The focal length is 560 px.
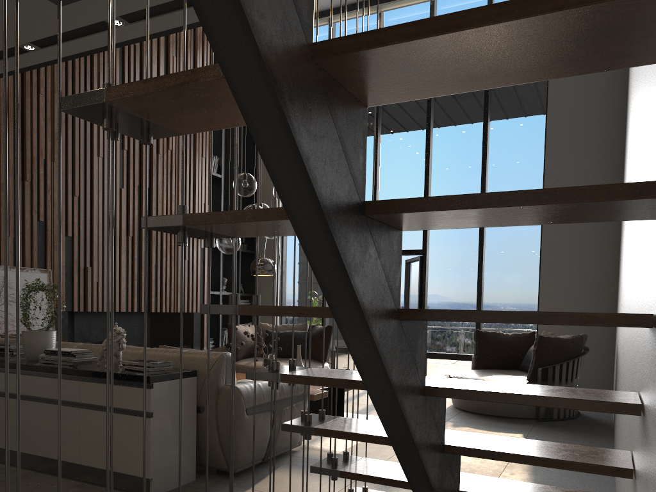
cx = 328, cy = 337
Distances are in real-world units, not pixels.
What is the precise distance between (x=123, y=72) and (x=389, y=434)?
6.87 metres

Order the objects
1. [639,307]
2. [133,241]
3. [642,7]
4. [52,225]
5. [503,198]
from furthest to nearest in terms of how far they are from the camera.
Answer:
[133,241], [52,225], [639,307], [503,198], [642,7]

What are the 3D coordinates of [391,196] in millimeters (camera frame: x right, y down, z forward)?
(1016, -2237, 8941)

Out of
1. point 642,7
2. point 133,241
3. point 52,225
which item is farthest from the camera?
point 133,241

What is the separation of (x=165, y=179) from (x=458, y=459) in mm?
6618

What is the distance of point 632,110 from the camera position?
401 cm

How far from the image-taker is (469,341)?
27.8 feet

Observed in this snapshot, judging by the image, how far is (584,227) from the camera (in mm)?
7470

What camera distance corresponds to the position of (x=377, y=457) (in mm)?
4209

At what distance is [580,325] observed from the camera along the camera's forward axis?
3.99 feet

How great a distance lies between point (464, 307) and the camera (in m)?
8.49

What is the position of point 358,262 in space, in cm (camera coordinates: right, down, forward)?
(6, -15, 115)

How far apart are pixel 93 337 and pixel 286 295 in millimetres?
3607

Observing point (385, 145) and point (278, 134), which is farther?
point (385, 145)

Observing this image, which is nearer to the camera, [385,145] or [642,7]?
[642,7]

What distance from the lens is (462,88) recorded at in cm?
105

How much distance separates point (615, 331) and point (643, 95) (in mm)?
5709

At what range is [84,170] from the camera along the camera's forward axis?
640 centimetres

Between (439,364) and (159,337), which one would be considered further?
(439,364)

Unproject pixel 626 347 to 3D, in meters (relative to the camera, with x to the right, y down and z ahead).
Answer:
(1.50, 0.05, 2.81)

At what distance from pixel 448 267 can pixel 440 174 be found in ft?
4.69

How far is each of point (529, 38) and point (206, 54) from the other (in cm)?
847

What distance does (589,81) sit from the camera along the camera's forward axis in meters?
7.39
